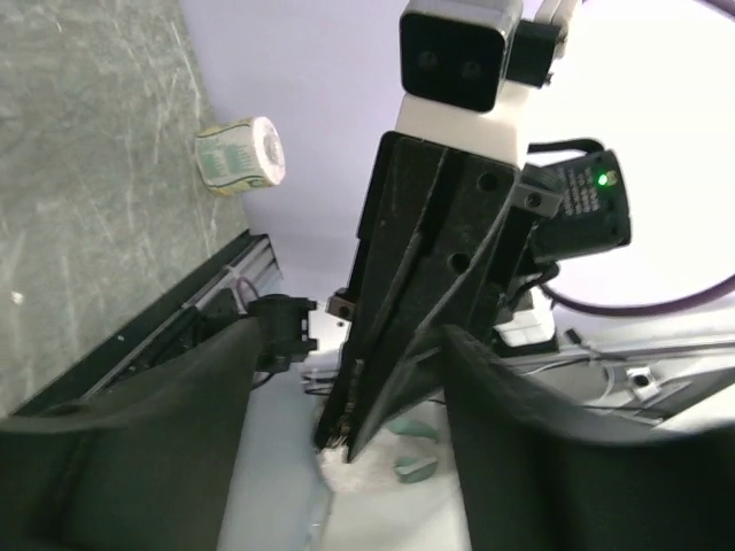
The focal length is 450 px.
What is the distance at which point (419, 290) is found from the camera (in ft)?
0.540

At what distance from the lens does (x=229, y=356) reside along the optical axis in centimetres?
12.1

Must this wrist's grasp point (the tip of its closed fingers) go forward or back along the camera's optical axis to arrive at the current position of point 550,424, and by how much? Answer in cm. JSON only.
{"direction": "back", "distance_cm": 7.9}

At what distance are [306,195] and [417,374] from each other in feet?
2.033

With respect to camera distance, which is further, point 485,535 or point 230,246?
point 230,246

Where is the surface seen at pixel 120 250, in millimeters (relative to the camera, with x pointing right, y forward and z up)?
(-253, 459, 28)

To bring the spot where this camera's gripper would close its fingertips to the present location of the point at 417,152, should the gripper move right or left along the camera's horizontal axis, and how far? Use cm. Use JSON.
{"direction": "right", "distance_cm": 2.6}

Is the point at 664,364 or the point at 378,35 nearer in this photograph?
the point at 378,35

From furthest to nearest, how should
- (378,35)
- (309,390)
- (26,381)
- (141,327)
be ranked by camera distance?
1. (309,390)
2. (378,35)
3. (141,327)
4. (26,381)

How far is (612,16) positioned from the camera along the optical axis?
0.601 meters

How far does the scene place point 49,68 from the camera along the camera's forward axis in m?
0.404

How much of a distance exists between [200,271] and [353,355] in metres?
0.502

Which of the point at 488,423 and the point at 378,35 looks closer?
the point at 488,423

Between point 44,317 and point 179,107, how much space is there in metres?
0.355

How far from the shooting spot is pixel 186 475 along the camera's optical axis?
0.306ft

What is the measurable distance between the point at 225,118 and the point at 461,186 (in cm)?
63.8

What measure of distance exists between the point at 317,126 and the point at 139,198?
12.61 inches

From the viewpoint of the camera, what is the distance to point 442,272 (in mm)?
167

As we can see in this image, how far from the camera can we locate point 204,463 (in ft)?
0.341

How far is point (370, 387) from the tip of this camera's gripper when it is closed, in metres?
0.020

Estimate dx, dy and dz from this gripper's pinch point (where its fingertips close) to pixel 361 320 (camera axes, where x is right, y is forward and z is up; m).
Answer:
(0.004, 0.011, 0.003)

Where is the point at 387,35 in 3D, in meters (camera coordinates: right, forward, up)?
(0.031, 0.647, 0.353)

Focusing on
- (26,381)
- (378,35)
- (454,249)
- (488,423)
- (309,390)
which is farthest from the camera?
(309,390)

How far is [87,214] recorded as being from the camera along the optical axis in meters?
0.424

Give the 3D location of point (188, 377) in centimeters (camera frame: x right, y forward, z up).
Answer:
(-3.8, 9.6, -2.1)

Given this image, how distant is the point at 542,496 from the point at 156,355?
0.499 m

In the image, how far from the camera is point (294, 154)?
74.2 centimetres
